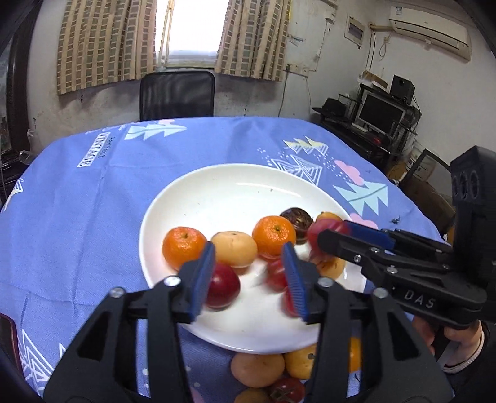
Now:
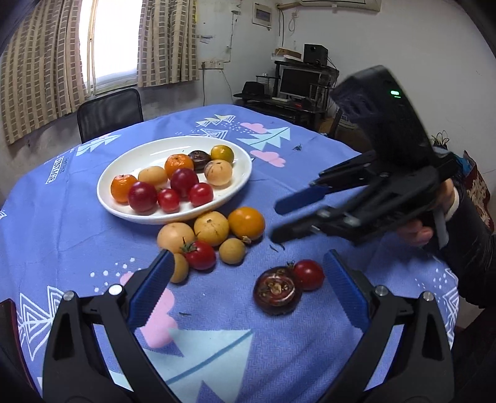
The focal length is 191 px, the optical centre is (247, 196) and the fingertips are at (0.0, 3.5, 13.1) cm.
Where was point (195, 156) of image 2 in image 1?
[297, 220]
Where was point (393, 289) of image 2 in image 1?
out of view
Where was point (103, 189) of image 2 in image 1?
[149, 237]
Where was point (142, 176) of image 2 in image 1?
[221, 248]
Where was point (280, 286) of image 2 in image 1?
out of view
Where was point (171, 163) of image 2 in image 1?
[268, 236]
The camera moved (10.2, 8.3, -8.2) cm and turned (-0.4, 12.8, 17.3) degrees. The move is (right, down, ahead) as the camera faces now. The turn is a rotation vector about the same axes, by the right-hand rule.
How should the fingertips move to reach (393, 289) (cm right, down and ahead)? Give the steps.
Match in image 1: out of view, so can't triangulate
Depth by eye ~ 14.6 cm
Right of the camera ~ 16.2 cm
Down from the camera ~ 10.3 cm
From the fingertips = (right, down, depth) - fingertips = (16.2, 10.3, 14.6) - (0.0, 3.5, 13.1) = (16.2, 6.8, 1.5) cm
Would the fingertips close on that exact spot? no
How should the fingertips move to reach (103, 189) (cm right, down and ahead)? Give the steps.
Match in image 1: (149, 237)
Lens distortion: too large to triangulate
Depth by eye ~ 22.8 cm
Right of the camera ~ -22.0 cm
Down from the camera ~ -1.1 cm
From the fingertips = (right, down, depth) - fingertips = (-22.0, -1.1, 22.8) - (0.0, 3.5, 13.1) = (-22.0, -4.6, 9.7) cm
Would the fingertips close on that exact spot? no
